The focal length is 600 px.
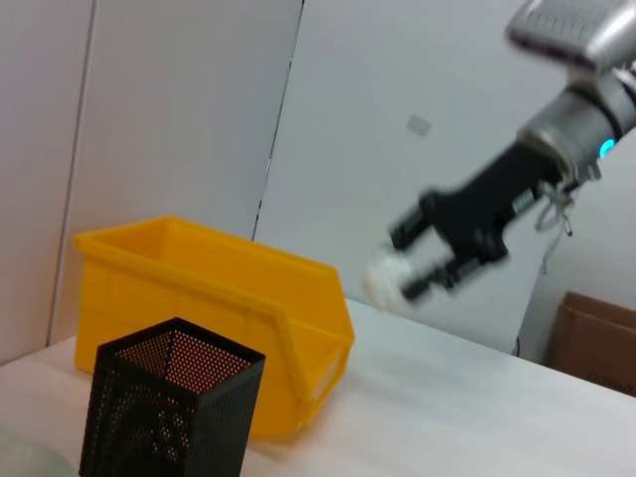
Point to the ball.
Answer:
(391, 280)

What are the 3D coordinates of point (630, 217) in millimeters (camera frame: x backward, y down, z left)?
(-2600, -103, -1356)

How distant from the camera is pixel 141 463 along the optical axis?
331 millimetres

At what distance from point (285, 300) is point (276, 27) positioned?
0.398 meters

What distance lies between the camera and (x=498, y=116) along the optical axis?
79.4cm

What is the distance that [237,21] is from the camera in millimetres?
691

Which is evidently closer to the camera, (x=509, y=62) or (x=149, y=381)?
(x=149, y=381)

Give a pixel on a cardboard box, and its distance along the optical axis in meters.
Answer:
[600,343], 2.455 meters

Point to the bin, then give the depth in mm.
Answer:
[209,297], 454 mm

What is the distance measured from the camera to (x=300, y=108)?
2.852 feet

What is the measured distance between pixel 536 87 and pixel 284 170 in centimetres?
35.7

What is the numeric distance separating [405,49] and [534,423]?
1.618ft

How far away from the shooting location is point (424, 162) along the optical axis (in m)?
0.832

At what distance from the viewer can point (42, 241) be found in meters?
0.500

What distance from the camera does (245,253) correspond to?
579 mm

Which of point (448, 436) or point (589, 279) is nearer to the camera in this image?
point (448, 436)

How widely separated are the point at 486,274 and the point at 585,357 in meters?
1.910

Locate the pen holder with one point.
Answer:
(169,407)

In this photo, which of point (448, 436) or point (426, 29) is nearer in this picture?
point (448, 436)

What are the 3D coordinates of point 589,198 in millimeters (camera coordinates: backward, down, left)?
(-2633, -186, -1199)

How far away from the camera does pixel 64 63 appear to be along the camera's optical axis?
46.7cm
